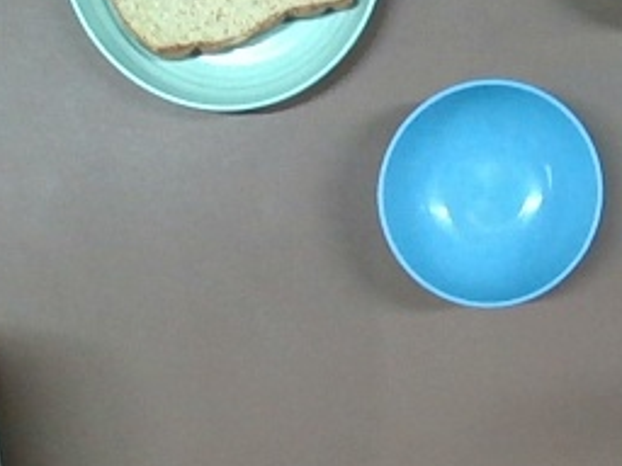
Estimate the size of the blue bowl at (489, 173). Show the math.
True span ≈ 13.6 cm
Edges: (490, 81), (490, 307)
Span in pixels = 307 - 81 = 226 px
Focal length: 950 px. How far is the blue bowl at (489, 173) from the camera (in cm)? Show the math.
Distance = focal length * true span / span in pixels = 950 * 13.6 / 226 = 57.2 cm
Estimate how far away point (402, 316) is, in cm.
63.9
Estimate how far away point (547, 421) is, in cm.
65.1
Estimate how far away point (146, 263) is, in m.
0.633
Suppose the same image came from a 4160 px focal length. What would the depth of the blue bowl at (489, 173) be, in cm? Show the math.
Distance = focal length * true span / span in pixels = 4160 * 13.6 / 226 = 250.3 cm
